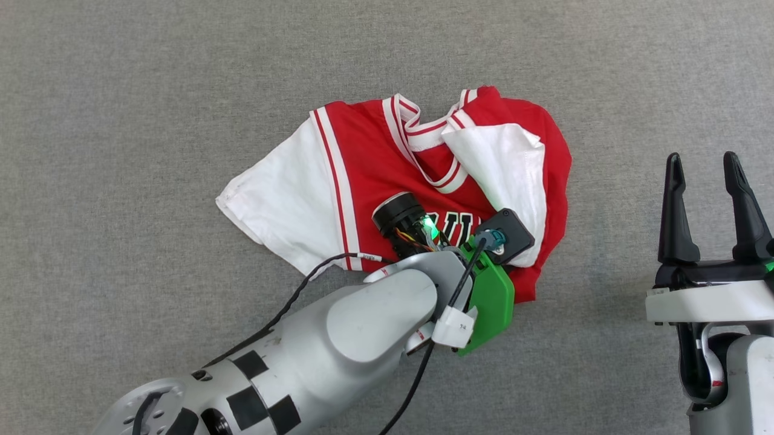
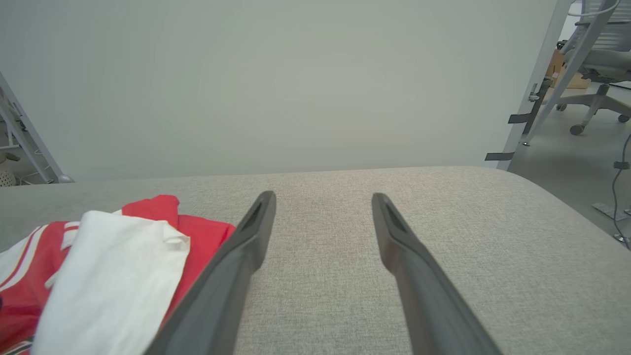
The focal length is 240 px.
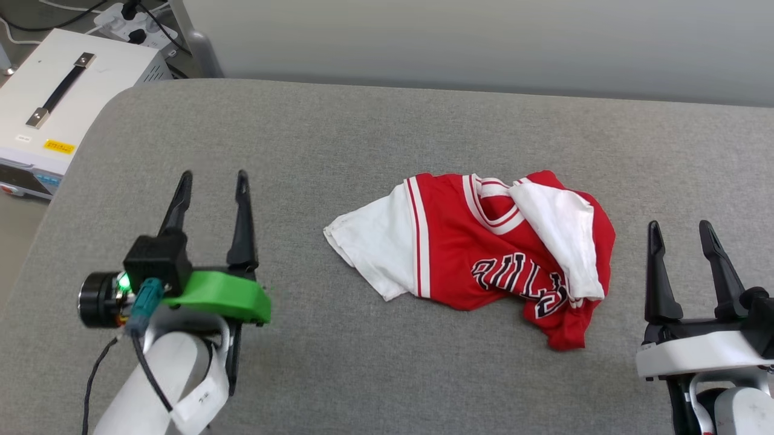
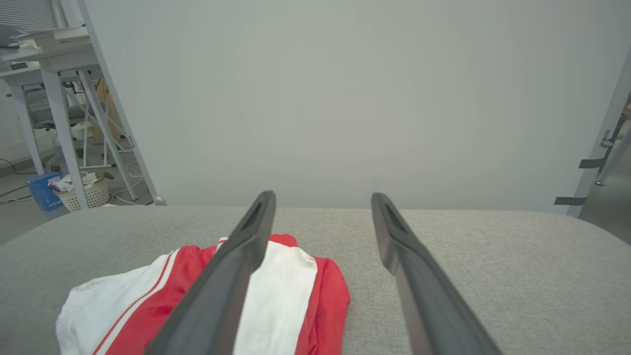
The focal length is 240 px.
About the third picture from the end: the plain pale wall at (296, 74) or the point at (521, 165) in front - The plain pale wall at (296, 74).
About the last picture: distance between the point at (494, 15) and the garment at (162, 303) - 27 in.
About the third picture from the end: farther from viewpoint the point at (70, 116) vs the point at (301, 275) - The point at (70, 116).
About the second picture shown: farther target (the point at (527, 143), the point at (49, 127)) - The point at (527, 143).
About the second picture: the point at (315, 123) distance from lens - 22 in.
